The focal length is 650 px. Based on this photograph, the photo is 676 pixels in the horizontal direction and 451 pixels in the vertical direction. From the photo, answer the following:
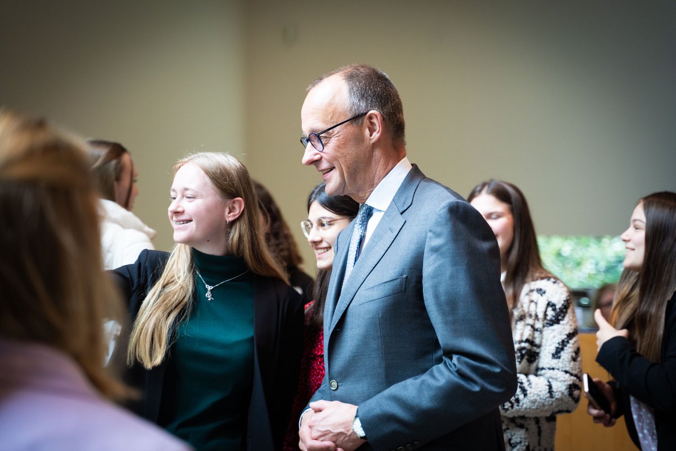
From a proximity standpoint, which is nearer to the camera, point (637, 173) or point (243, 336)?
point (243, 336)

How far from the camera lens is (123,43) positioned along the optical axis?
459 cm

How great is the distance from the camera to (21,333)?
2.35ft

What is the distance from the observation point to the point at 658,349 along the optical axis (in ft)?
7.68

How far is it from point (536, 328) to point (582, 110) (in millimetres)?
4024

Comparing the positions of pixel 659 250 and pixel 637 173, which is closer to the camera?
pixel 659 250

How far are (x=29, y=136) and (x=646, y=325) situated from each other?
2.27m

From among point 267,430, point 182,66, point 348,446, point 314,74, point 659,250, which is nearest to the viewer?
point 348,446

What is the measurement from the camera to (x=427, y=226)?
1609mm

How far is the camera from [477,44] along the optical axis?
599cm

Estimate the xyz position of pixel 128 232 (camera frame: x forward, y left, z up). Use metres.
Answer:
(2.71, 0.87, -0.03)

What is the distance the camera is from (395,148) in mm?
1870

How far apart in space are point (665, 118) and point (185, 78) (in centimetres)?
414

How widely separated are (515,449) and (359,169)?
1.26 meters

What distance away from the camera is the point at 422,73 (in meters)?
6.07

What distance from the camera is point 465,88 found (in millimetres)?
6008

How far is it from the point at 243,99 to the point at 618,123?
341 cm

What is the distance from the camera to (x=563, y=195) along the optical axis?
231 inches

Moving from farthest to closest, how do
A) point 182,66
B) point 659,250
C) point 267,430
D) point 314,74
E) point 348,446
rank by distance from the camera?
point 314,74
point 182,66
point 659,250
point 267,430
point 348,446

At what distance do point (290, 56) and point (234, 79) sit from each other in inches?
24.1

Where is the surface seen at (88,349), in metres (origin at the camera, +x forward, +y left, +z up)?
(0.78, 0.30, -0.15)

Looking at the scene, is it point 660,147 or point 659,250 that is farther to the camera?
point 660,147

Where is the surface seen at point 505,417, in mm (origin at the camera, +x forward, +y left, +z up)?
(2414, -617, -708)
